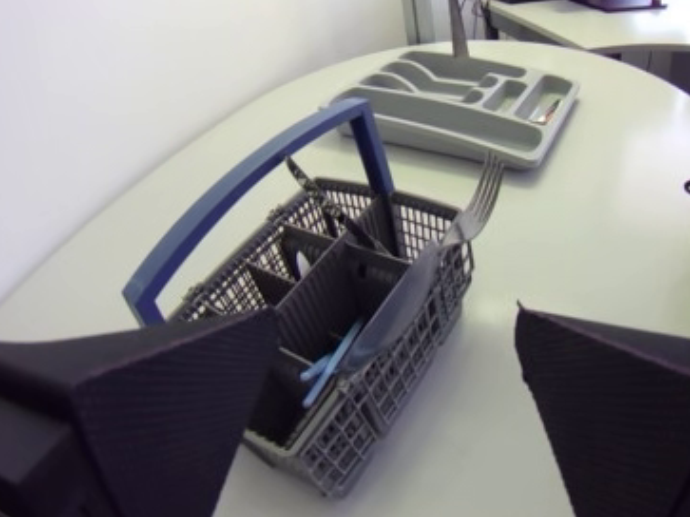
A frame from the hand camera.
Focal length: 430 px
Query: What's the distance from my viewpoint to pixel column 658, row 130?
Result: 0.524 m or so.
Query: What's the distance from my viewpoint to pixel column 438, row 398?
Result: 0.342 m or so.
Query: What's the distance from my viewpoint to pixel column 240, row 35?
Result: 0.837 m or so.
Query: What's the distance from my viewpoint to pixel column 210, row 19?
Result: 0.765 m or so.
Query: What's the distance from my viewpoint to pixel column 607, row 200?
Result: 0.450 m or so.
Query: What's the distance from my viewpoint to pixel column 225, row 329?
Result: 0.081 m or so.
